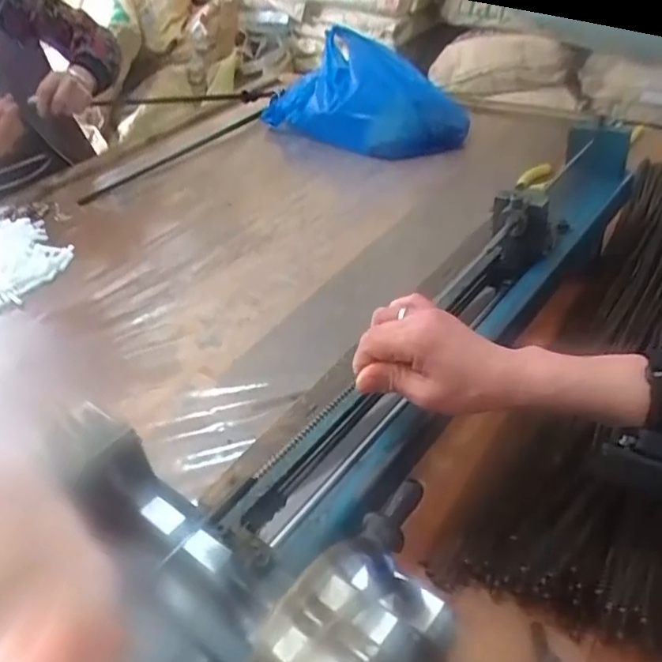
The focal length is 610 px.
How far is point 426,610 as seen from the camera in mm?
323

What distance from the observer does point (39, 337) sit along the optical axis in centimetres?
75.9

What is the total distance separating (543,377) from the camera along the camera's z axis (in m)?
0.424

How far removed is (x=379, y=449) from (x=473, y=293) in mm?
310

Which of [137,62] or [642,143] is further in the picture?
[137,62]

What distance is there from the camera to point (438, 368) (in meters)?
0.426

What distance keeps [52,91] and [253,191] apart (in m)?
0.342

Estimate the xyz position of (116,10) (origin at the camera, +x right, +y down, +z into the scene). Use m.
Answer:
(-0.607, -0.907, 1.733)

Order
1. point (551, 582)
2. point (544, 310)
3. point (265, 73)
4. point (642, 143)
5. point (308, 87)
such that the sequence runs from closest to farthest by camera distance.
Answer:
point (551, 582)
point (544, 310)
point (642, 143)
point (308, 87)
point (265, 73)

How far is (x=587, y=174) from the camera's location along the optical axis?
0.695 meters

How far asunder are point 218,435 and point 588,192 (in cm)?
49.5

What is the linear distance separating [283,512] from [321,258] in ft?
1.496

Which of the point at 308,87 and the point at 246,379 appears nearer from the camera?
the point at 246,379

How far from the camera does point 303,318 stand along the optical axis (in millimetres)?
649

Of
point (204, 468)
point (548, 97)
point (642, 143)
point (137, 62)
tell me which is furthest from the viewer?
point (137, 62)

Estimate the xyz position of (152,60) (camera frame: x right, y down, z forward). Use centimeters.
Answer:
(-51.9, -78.8, 178.3)

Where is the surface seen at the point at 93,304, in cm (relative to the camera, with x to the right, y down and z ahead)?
(-32.2, -3.6, 83.0)

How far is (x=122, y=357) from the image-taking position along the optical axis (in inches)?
28.20

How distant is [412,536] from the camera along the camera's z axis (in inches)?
19.78

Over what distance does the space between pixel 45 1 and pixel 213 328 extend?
780mm

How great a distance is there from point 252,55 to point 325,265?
4.675ft

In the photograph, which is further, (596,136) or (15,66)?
(15,66)

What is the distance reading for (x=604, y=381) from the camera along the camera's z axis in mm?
421
